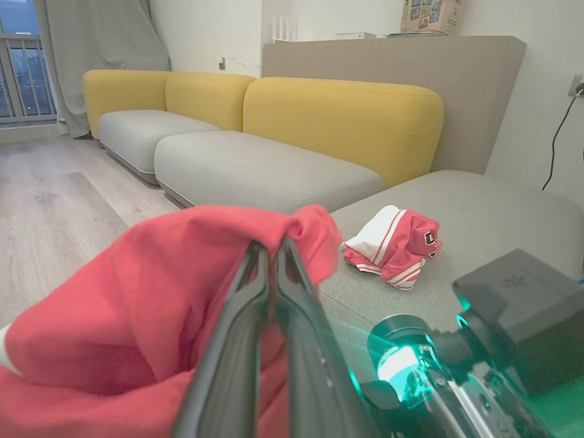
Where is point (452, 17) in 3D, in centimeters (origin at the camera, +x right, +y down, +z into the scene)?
(75.1, -94.2, 135.8)

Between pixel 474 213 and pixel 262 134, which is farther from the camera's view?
pixel 262 134

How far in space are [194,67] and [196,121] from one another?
1.13 m

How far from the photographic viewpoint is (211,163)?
1.24 m

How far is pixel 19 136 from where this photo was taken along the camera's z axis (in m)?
2.67

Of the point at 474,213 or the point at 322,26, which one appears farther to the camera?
the point at 322,26

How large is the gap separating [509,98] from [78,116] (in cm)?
345.1

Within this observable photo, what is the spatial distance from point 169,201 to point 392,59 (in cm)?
138.3

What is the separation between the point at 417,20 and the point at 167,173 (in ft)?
4.86

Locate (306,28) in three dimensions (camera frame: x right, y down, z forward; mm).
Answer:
(106, -1368, 2084)

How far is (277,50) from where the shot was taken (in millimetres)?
1985

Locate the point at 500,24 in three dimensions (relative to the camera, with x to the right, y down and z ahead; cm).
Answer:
(93.8, -87.4, 129.5)

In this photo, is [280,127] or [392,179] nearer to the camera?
[392,179]

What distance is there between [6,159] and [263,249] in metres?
3.08

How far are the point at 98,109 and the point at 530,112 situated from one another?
2.93 meters

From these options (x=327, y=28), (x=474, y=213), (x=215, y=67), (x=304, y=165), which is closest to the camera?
(x=474, y=213)

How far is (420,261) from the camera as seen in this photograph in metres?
0.52

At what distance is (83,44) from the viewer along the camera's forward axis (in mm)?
2650

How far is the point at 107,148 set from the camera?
89.78 inches

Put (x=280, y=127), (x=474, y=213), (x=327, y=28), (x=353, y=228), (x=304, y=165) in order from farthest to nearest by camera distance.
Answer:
(x=327, y=28) → (x=280, y=127) → (x=304, y=165) → (x=474, y=213) → (x=353, y=228)

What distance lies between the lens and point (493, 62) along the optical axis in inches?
45.44

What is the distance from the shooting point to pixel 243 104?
192.4 cm

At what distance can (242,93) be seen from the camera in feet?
6.26
